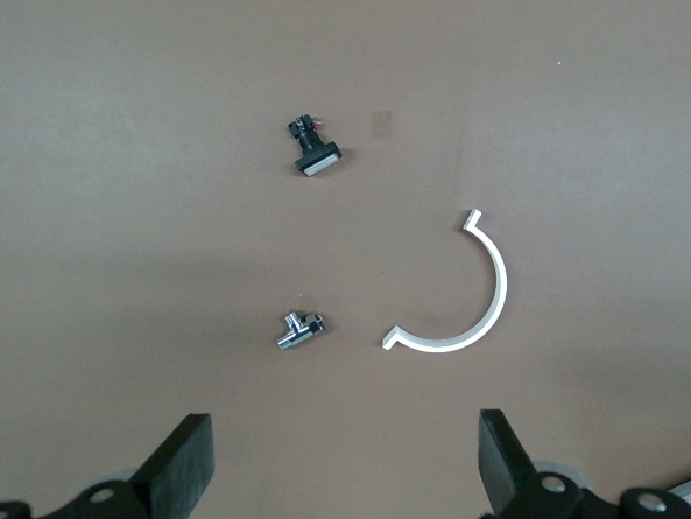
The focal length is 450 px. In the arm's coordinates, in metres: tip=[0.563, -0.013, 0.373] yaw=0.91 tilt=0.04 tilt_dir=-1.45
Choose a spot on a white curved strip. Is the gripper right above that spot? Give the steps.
White curved strip: pixel (434, 345)
Spot straight below the gripper: (376, 267)
Gap right in the image ≈ 0.067 m
Gap up in the image ≈ -0.094 m
Image right, in the arm's axes = (cos(yaw), sin(yaw)) = (cos(0.91), sin(0.91)) = (0.614, 0.790)
Image up, in the arm's axes = (-sin(yaw), cos(yaw)) = (-0.790, 0.614)
Move = gap right × image right + gap up × image up = 0.067 × (0.614, 0.790) + (-0.094) × (-0.790, 0.614) = (0.115, -0.005) m
Target = tip + move = (0.563, -0.013) + (0.115, -0.005) = (0.678, -0.018) m
Length of the move = √(0.115² + (-0.005)²) = 0.115 m
Lined up (within 0.02 m)? 0.115 ≥ 0.02, so no
